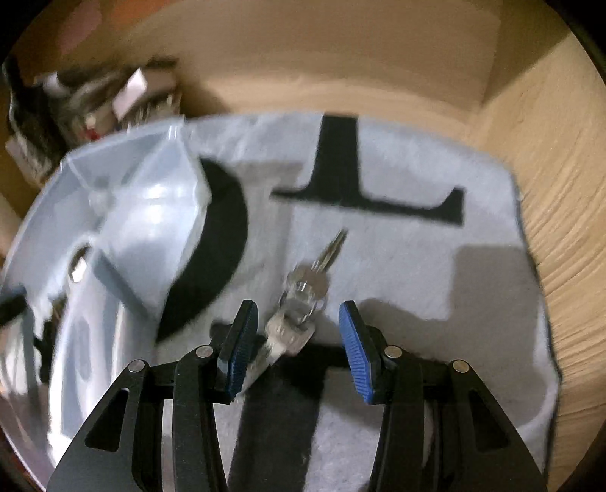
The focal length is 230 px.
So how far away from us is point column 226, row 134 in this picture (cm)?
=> About 23.3 centimetres
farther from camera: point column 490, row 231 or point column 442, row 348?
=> Point column 490, row 231
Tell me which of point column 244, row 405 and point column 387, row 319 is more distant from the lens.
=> Point column 387, row 319
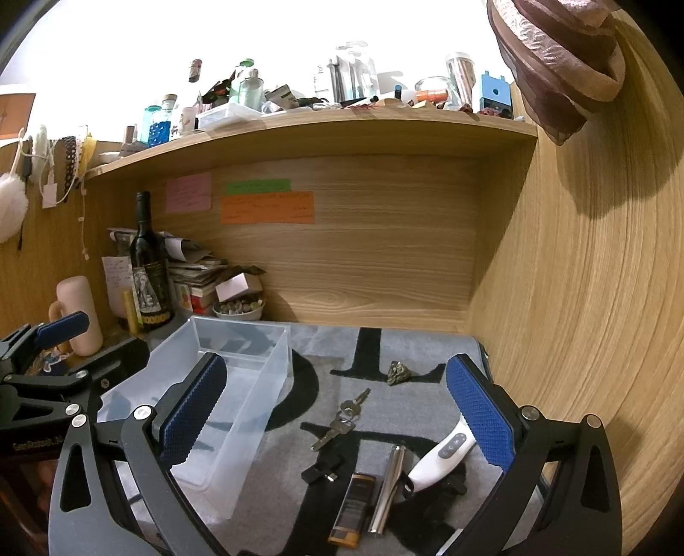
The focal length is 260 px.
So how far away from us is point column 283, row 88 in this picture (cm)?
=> About 22.4 centimetres
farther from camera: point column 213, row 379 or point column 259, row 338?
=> Point column 259, row 338
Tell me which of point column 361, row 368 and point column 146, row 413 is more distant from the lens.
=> Point column 361, row 368
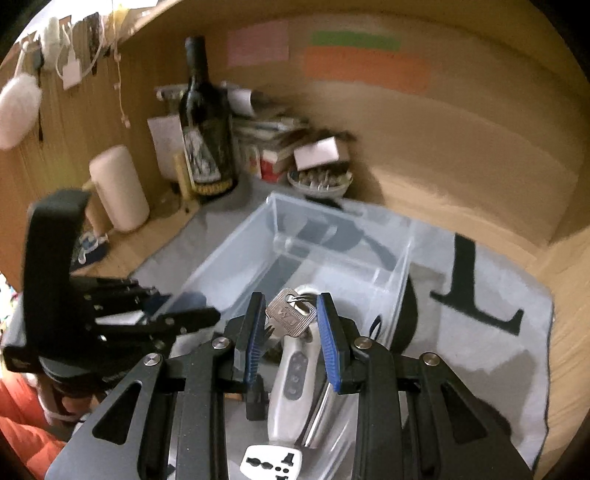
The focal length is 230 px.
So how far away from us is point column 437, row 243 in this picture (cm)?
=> About 28.9 centimetres
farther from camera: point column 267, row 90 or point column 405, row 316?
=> Point column 267, row 90
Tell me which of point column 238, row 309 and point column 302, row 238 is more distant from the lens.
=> Point column 302, row 238
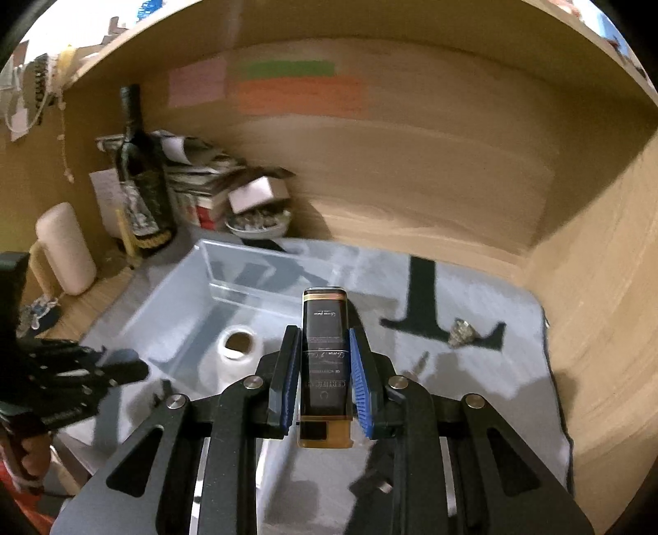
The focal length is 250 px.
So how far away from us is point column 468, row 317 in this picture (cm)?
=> About 28.9 centimetres
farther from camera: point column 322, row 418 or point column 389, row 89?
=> Point column 389, row 89
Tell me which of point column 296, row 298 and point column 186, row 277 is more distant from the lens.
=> Point column 296, row 298
